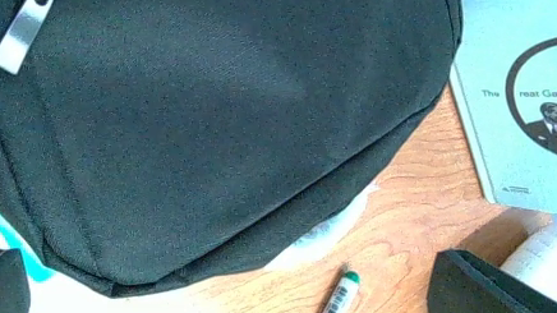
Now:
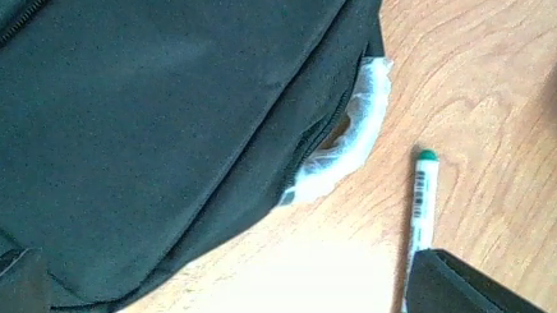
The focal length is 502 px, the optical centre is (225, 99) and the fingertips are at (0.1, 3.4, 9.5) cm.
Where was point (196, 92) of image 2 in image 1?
[276, 126]
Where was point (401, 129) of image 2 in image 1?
[343, 244]
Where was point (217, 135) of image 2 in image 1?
[275, 175]
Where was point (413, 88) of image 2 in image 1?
[366, 215]
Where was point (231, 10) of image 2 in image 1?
[330, 74]
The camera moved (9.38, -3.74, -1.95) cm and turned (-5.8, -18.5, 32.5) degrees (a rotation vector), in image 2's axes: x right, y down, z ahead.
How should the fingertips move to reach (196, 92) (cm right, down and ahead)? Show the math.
Same point in image 1: (276, 126)
Lens distortion: small
Corrected for the turn = (276, 126) rotated by (5.8, 18.5, -32.5) degrees = (435, -5)
Disparity in x = 435 - 196 = 239 px
Pixels from centre = 435 - 225 = 210 px
Depth = (focal length · move right - pixels from centre · move ahead) / disparity = (502 · 9.38 - 210 · (-1.95)) / 239 = (4708.76 - (-409.5)) / 239 = 5118.26 / 239 = 21.4 cm
Right of the camera = (x - centre x) · depth / focal length = (196 - 225) · 21.4 / 502 = -1.2 cm
Down from the camera = (y - centre y) · depth / focal length = (92 - 99) · 21.4 / 502 = -0.3 cm
From the fingertips = (right, down, depth) - fingertips = (-1.2, -0.3, 21.4) - (0.1, 3.4, 9.5) = (-1.3, -3.7, 11.9) cm
If I closed now, would that point be between the fingertips? no
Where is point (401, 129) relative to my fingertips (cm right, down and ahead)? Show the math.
Same point in image 1: (343, 244)
Lens distortion: small
Corrected for the turn = (343, 244) rotated by (5.8, 18.5, -32.5) degrees = (581, 64)
Disparity in x = 581 - 401 = 180 px
Pixels from centre = 581 - 225 = 356 px
Depth = (focal length · move right - pixels from centre · move ahead) / disparity = (502 · 9.38 - 356 · (-1.95)) / 180 = (4708.76 - (-694.2)) / 180 = 5402.96 / 180 = 30.0 cm
Right of the camera = (x - centre x) · depth / focal length = (401 - 225) · 30.0 / 502 = 10.5 cm
Down from the camera = (y - centre y) · depth / focal length = (129 - 99) · 30.0 / 502 = 1.8 cm
From the fingertips = (right, down, depth) - fingertips = (10.5, 1.8, 30.0) - (0.1, 3.4, 9.5) = (10.4, -1.6, 20.5) cm
If I closed now, would that point be between the fingertips? no
